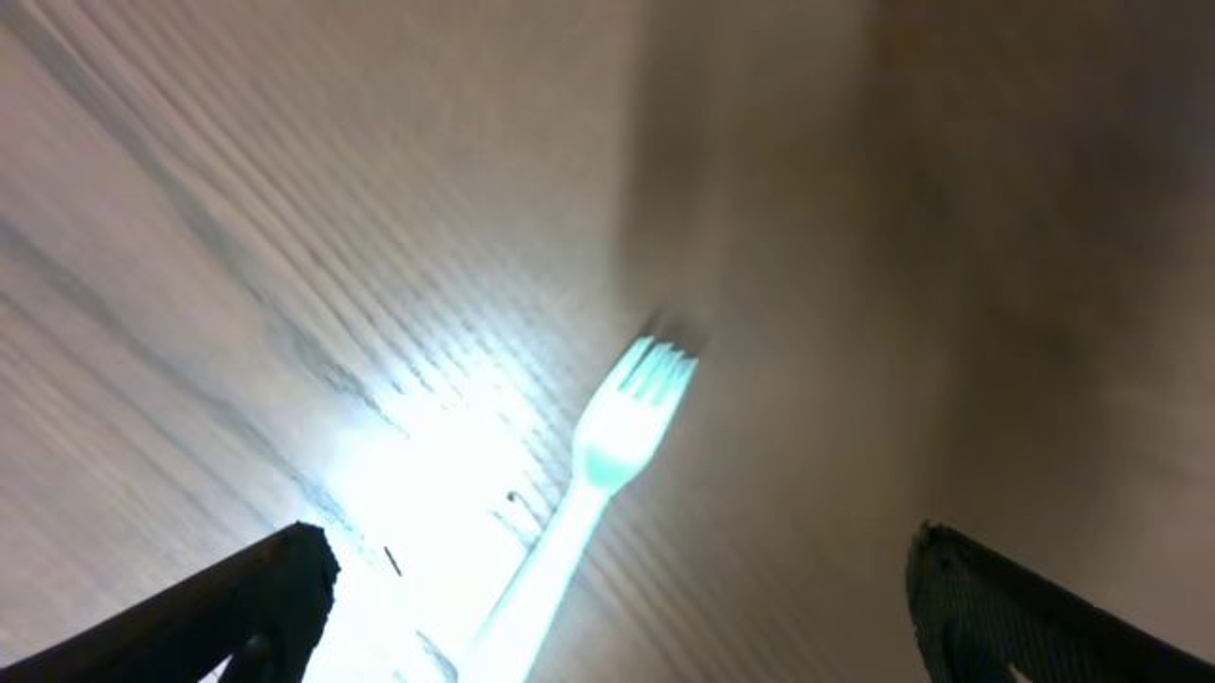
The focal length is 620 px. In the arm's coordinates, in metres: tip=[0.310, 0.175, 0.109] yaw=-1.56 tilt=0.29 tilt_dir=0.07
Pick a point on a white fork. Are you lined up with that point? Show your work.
White fork: pixel (635, 401)
Going straight down, the gripper lands at: (616, 383)
Offset right in the picture ≈ 0.006 m
Offset up in the picture ≈ -0.006 m
Picture right, in the arm's axes = (cos(yaw), sin(yaw)) = (cos(-1.56), sin(-1.56)) = (0.011, -1.000)
Picture up, in the arm's axes = (-sin(yaw), cos(yaw)) = (1.000, 0.011)
Move = offset right × picture right + offset up × picture up = 0.006 × (0.011, -1.000) + (-0.006) × (1.000, 0.011) = (-0.006, -0.006) m
New position = tip + move = (0.310, 0.175) + (-0.006, -0.006) = (0.304, 0.169) m
Distance to move = √((-0.006)² + (-0.006)²) = 0.008 m
Lined up (within 0.02 m)? 0.008 < 0.02, so yes
